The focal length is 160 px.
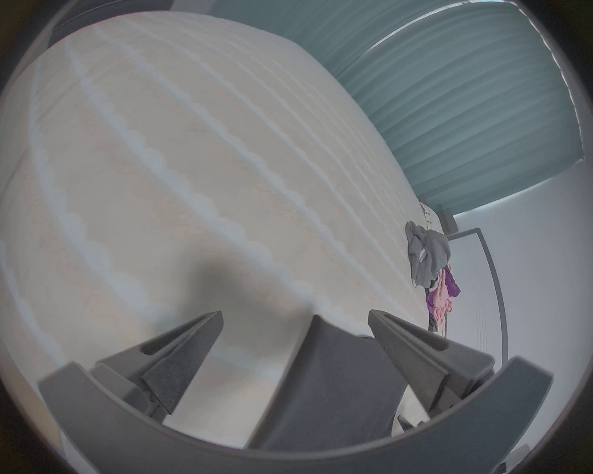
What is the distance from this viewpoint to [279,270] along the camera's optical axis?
14.0 centimetres

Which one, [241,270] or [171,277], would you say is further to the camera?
[241,270]

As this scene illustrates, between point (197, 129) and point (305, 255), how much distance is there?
6.52 inches

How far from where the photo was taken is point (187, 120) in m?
0.115

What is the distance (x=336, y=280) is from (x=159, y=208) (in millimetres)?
184

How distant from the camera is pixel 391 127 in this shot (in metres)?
1.052

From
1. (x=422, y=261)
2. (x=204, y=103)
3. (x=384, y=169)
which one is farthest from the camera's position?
(x=384, y=169)

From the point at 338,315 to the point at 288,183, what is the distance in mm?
162

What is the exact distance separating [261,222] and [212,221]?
4.3 cm

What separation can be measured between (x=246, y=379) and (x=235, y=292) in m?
0.069

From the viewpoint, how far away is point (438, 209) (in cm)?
137.0

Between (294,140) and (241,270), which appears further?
(294,140)

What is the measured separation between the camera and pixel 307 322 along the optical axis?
142mm

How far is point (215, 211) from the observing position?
117 mm

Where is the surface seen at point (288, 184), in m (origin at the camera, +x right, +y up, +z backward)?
(-0.008, 0.060, -0.175)

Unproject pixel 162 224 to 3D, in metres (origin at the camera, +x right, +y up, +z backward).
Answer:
(-0.091, 0.009, -0.090)

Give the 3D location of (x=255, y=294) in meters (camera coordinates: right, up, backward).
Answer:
(-0.032, -0.045, -0.120)

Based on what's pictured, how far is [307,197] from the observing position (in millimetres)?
189

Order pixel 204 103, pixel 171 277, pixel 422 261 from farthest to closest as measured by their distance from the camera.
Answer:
pixel 422 261 → pixel 204 103 → pixel 171 277

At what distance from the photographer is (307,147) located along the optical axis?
22.3cm

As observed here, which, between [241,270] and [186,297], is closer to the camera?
[186,297]

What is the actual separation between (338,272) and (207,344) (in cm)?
15.5

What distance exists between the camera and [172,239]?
3.63 inches
